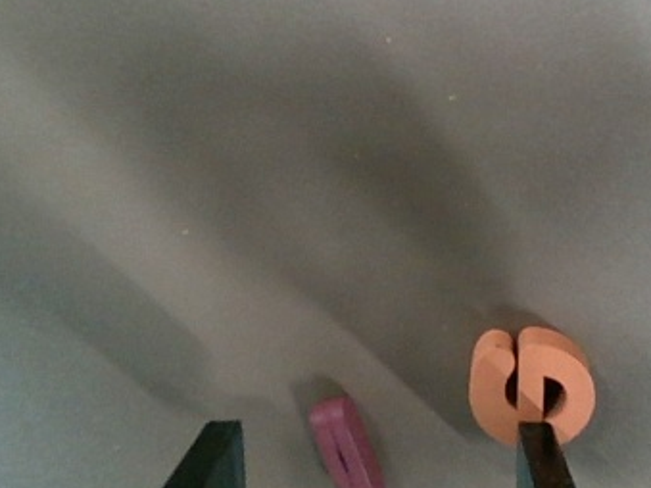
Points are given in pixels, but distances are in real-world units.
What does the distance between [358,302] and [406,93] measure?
46 millimetres

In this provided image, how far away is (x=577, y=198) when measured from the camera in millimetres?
138

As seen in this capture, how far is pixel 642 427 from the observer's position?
15.6 cm

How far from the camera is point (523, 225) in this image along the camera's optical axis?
0.469 ft

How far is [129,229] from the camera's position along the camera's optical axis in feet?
0.529

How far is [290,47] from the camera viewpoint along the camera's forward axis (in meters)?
0.138

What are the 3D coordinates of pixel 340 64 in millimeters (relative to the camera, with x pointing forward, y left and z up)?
(138, -3, 34)

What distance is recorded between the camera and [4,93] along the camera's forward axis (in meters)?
0.154

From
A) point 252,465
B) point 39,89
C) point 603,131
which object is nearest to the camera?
point 603,131

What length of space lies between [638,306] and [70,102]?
4.74 inches

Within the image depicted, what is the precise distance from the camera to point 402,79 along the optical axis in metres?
0.136

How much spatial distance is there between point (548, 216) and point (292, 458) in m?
0.082

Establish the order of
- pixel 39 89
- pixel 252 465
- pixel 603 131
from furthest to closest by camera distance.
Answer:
1. pixel 252 465
2. pixel 39 89
3. pixel 603 131

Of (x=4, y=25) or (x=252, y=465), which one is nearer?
(x=4, y=25)

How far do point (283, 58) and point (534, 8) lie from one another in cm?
4.7

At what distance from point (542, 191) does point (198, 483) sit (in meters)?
0.082

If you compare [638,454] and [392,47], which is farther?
[638,454]

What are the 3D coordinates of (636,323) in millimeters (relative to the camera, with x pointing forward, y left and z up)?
(146, -63, -16)

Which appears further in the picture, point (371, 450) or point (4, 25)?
point (371, 450)

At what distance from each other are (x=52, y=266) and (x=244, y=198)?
0.047 metres

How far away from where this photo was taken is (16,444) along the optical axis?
0.191 m

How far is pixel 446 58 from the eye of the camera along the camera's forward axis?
0.436 ft

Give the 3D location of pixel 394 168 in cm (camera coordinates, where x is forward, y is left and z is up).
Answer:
(14.4, -1.4, 1.5)
